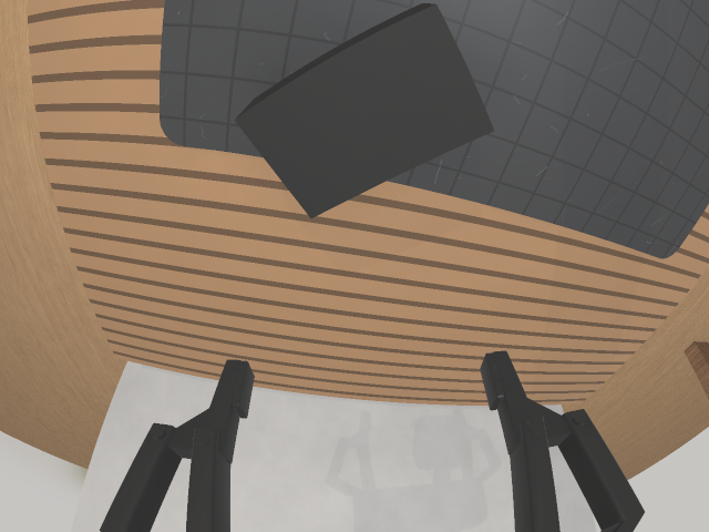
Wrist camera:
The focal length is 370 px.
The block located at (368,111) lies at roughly 132 millimetres from the camera.
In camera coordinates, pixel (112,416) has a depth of 304 millimetres.
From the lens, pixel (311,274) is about 232 millimetres away.
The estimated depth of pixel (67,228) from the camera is 207 millimetres.
